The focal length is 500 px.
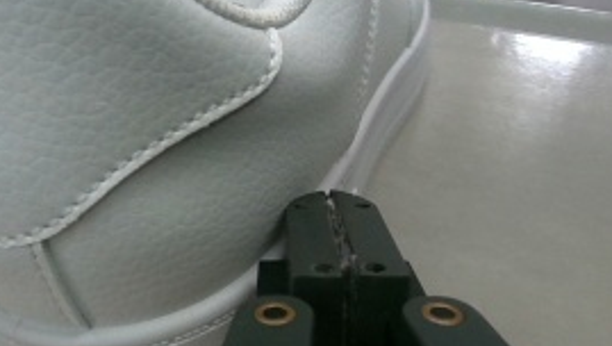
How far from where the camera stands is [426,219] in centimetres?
16.9

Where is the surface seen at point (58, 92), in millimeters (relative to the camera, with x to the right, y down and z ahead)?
(-46, -15, 91)

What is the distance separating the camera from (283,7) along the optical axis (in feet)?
0.308

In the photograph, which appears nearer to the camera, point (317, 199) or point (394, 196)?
point (317, 199)

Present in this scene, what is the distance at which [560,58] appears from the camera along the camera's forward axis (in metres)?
0.233

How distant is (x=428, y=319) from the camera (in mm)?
70

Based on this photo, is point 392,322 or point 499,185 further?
point 499,185

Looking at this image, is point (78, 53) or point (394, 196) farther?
point (394, 196)

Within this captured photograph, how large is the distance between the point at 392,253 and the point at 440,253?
81 millimetres

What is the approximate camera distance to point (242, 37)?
3.29 inches

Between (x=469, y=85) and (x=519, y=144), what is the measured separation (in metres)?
0.041

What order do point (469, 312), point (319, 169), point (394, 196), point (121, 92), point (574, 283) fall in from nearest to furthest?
point (469, 312) < point (121, 92) < point (319, 169) < point (574, 283) < point (394, 196)

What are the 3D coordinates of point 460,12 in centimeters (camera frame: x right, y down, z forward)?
(7.9, -8.2, 26.3)

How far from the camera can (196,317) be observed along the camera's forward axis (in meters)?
0.112

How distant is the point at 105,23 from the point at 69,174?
0.098 ft

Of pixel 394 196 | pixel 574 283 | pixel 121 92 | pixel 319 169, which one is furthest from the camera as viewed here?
pixel 394 196

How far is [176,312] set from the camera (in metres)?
0.114

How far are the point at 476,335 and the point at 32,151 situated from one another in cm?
8.5

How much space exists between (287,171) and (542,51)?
0.185 meters

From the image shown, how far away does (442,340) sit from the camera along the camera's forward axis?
0.065m

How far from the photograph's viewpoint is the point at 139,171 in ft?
0.328

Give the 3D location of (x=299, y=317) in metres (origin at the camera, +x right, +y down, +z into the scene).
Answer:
(-0.001, 0.020, 0.068)

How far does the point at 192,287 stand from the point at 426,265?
3.00 inches
